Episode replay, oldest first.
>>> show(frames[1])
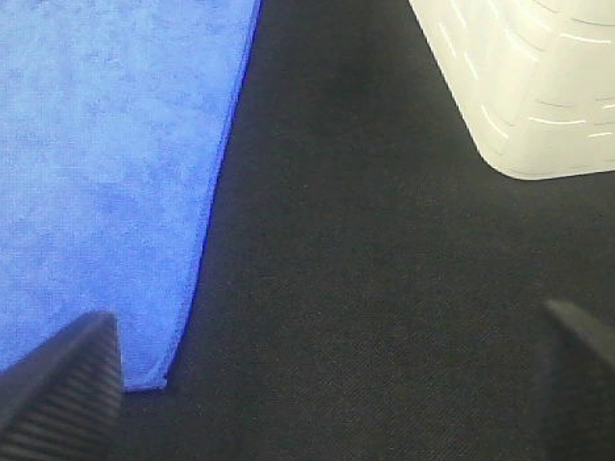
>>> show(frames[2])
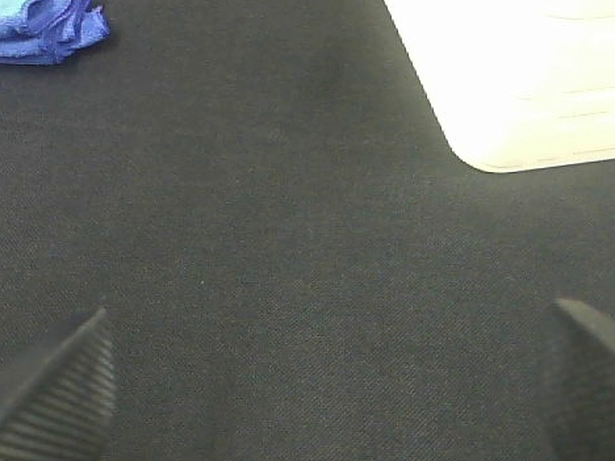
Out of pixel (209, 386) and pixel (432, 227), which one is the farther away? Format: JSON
{"value": "pixel (432, 227)"}
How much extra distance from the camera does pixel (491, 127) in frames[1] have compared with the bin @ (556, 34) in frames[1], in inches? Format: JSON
{"value_in": 3.3}
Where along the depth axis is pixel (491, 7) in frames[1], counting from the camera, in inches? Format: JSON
{"value_in": 14.8}
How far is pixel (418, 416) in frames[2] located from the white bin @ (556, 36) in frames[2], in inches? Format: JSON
{"value_in": 8.1}
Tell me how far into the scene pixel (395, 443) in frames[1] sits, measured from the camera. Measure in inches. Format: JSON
{"value_in": 13.3}
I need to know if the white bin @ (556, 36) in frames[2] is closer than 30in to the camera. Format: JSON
{"value": true}
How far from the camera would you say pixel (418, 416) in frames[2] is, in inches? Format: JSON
{"value_in": 13.6}
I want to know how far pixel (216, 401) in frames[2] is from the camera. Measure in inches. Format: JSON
{"value_in": 13.7}
